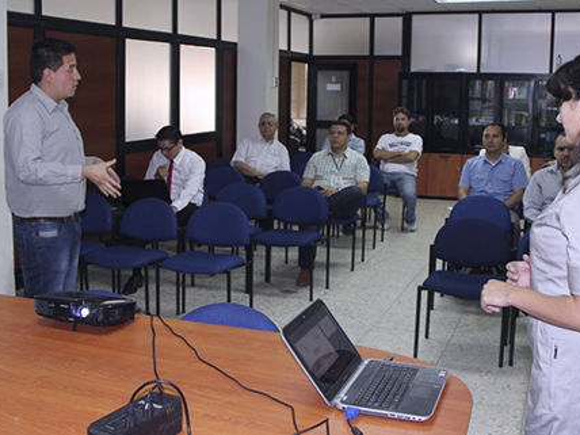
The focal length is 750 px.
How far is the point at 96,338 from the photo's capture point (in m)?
2.55

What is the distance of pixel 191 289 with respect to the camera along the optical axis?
6.24m

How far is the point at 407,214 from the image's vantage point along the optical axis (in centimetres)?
908

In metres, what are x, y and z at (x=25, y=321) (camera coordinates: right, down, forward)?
(-0.97, 0.38, 2.71)

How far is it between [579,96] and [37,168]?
2627mm

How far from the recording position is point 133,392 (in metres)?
2.10

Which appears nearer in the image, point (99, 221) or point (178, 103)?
point (99, 221)

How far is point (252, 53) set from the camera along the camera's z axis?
973 centimetres

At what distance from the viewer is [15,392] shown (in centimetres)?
209

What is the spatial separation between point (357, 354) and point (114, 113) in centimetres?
565

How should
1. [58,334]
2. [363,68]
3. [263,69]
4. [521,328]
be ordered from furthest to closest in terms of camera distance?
1. [363,68]
2. [263,69]
3. [521,328]
4. [58,334]

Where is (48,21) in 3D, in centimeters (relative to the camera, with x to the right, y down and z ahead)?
(-208, -169, 636)

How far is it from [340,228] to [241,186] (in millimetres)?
2569

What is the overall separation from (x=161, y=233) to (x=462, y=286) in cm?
230

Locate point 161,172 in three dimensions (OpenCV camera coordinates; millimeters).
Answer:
(-1194, -417, 6930)

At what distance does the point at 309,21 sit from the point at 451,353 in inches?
348

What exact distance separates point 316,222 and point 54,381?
4.41 meters

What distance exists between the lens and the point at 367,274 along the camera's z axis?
6885 mm

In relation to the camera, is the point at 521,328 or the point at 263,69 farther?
the point at 263,69

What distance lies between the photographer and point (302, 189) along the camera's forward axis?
257 inches

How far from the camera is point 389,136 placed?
9617mm

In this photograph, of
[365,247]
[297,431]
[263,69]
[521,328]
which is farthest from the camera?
[263,69]

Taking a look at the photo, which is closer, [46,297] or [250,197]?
[46,297]
